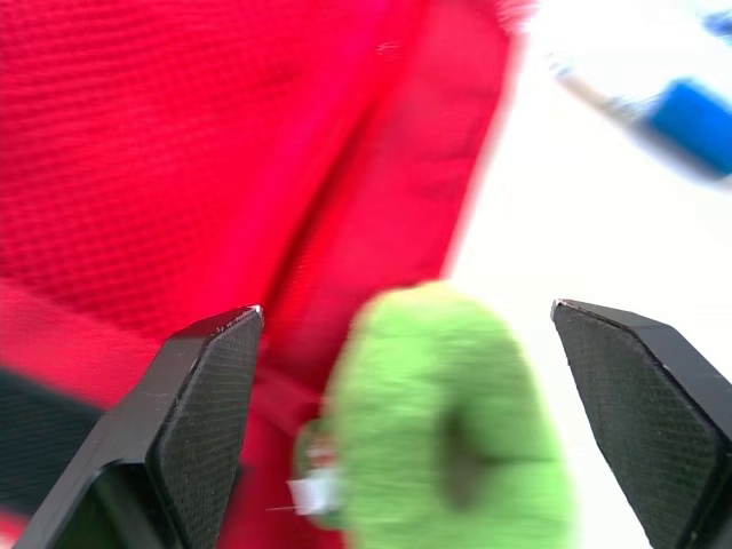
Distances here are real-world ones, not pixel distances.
Q: How much is the distance from the spot at pixel column 429, row 108 to the spot at pixel column 520, row 507?
A: About 125 mm
Q: Which has the lower depth value, the spot at pixel column 520, row 507 or the spot at pixel column 374, row 190?
A: The spot at pixel column 520, row 507
Q: Please tell me the depth of the spot at pixel column 426, row 94 as seen from the camera.
A: About 157 mm
Q: So how far away from us is the spot at pixel column 495, row 77 in this picture?
A: About 167 mm
Q: Depth to the spot at pixel column 239, row 374, please.
A: About 84 mm
